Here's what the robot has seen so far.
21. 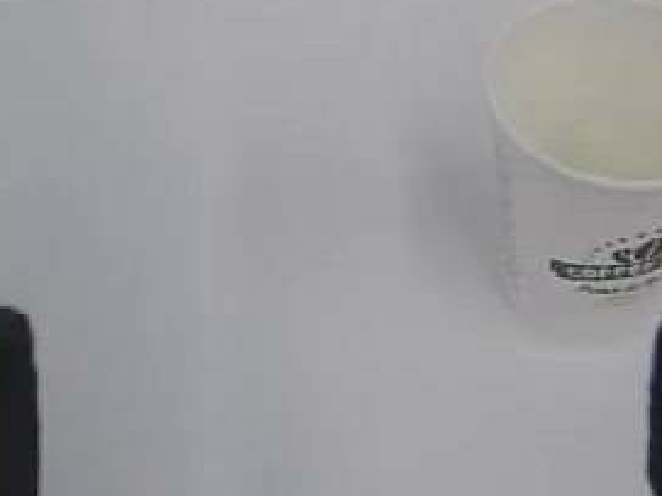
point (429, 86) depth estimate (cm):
55
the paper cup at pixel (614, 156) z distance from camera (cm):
46
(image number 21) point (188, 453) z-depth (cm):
44
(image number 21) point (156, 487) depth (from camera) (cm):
44
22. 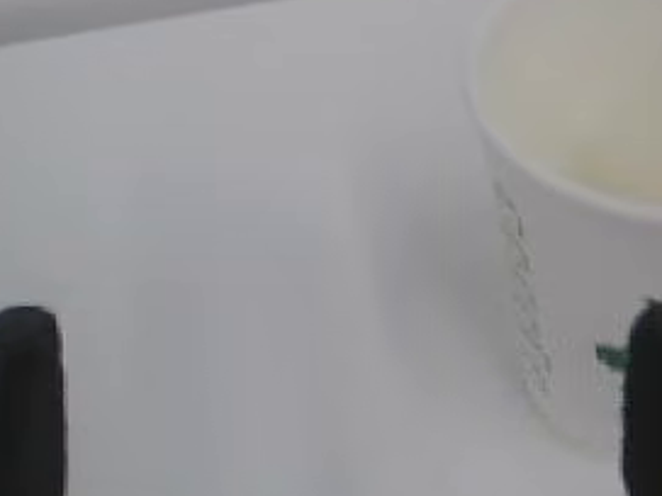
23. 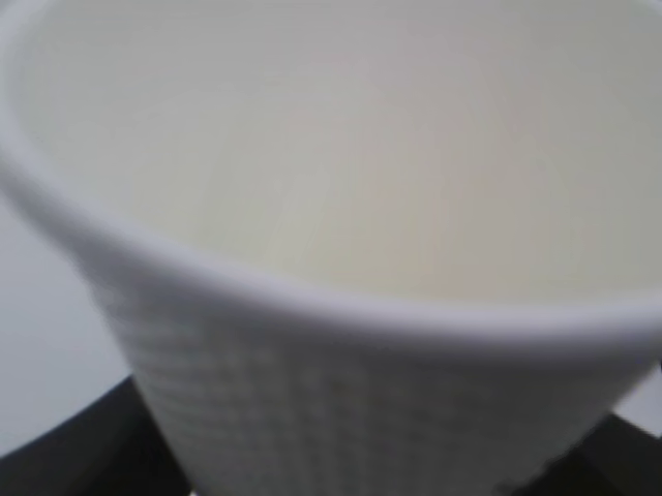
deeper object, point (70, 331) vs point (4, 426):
point (70, 331)
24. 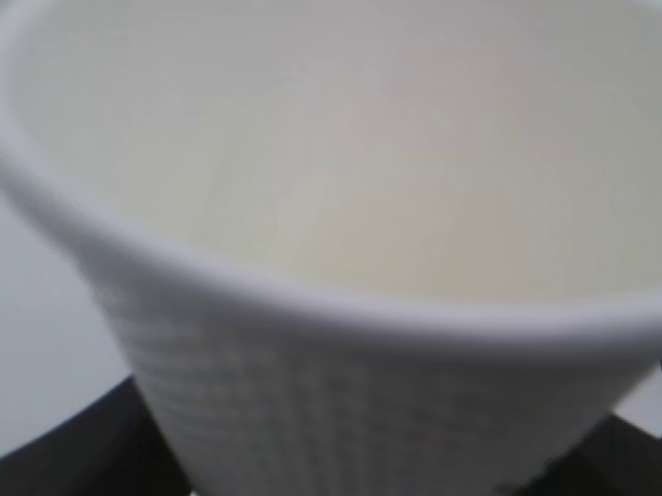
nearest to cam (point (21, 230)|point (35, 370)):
point (35, 370)
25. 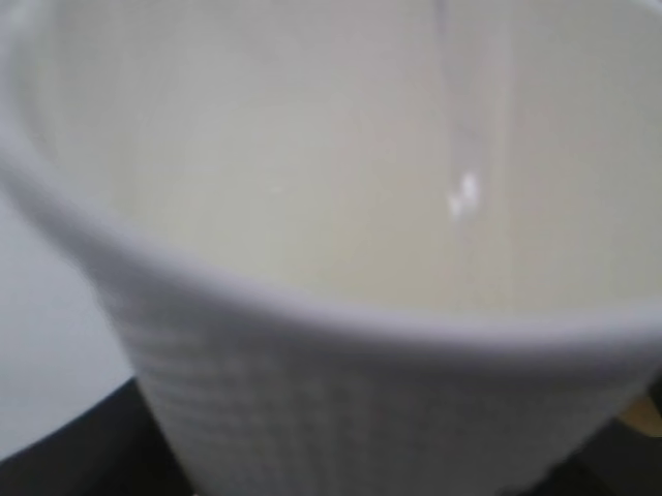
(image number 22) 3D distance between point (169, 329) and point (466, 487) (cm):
10
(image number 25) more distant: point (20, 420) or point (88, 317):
point (88, 317)
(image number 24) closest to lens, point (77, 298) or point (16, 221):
point (77, 298)
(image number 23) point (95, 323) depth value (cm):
33
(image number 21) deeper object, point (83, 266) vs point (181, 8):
point (181, 8)
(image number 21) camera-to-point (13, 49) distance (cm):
57
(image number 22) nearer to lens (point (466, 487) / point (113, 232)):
point (466, 487)
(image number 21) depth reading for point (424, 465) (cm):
44
